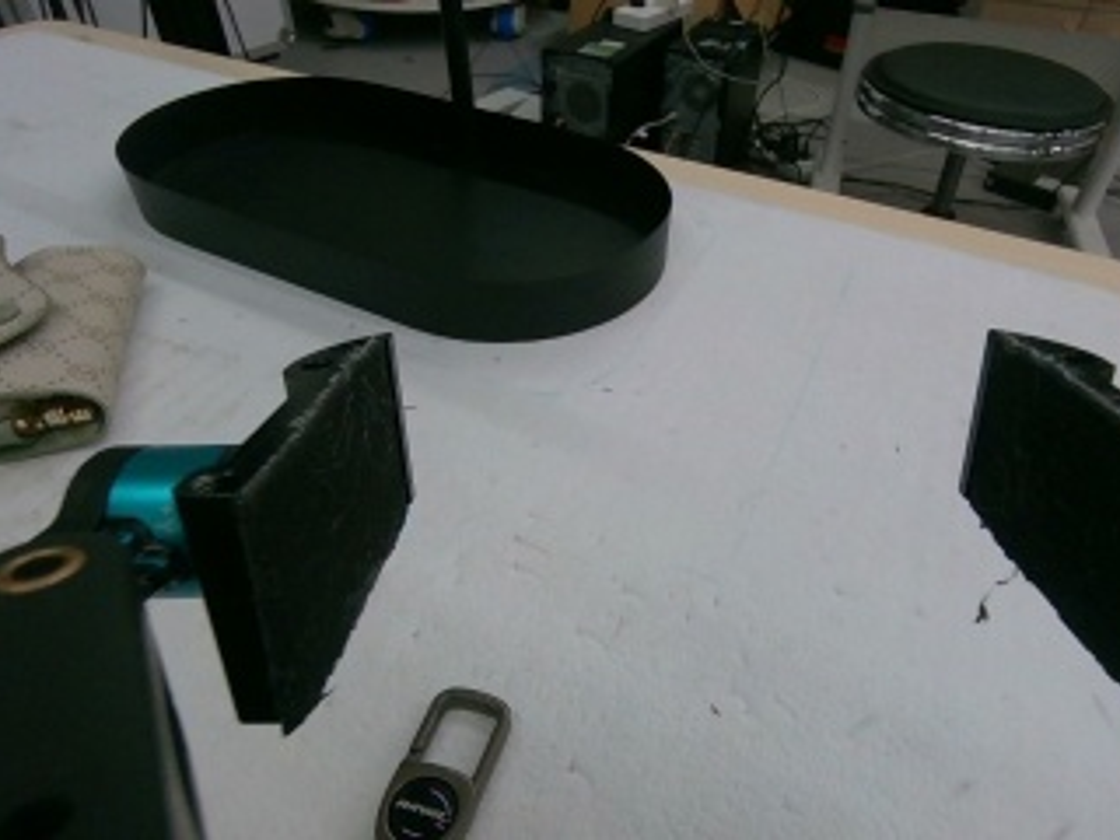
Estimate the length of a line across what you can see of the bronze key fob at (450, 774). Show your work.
Real size ≈ 2.0 cm
Endpoints: (408, 756), (482, 788)
Size in pixels = √((482 − 408)² + (788 − 756)²) = 81 px
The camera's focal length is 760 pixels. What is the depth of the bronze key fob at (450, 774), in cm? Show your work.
Distance from the camera = focal length × real size ÷ size in pixels = 760 × 2.0 ÷ 81 = 18.8 cm
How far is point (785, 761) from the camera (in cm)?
19.2
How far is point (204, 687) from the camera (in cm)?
20.0
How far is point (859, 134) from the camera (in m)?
2.063
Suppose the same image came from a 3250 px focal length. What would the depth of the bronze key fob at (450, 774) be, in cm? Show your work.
Distance from the camera = focal length × real size ÷ size in pixels = 3250 × 2.0 ÷ 81 = 80.2 cm
